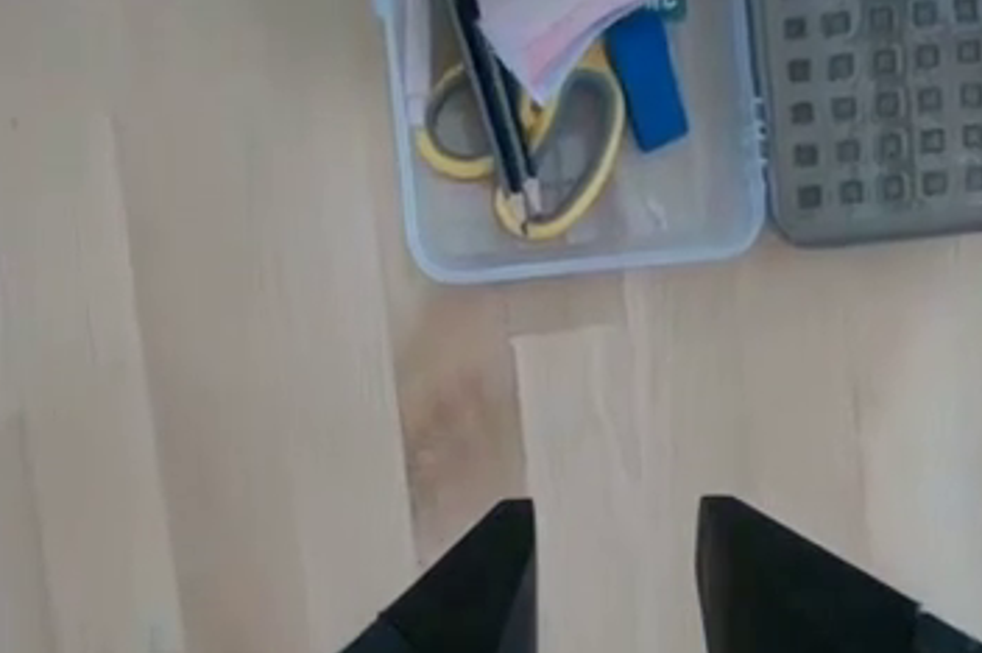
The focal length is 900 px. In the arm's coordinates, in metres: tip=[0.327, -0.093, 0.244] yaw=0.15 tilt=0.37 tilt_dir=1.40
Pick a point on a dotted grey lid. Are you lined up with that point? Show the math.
Dotted grey lid: at (902, 32)
Where the gripper would land: (481, 435)
Gap right in the image ≈ 0.170 m
Gap up in the image ≈ 0.163 m
Image right, in the arm's axes = (cos(yaw), sin(yaw)) = (cos(0.15), sin(0.15)) = (0.989, 0.149)
Image up, in the arm's axes = (-sin(yaw), cos(yaw)) = (-0.149, 0.989)
Move = gap right · image right + gap up · image up = 0.170 · (0.989, 0.149) + 0.163 · (-0.149, 0.989) = (0.144, 0.187) m
New position = tip + move = (0.327, -0.093) + (0.144, 0.187) = (0.471, 0.094) m
Length of the move = √(0.144² + 0.187²) = 0.236 m
Lined up (within 0.02 m)? 0.236 ≥ 0.02, so no
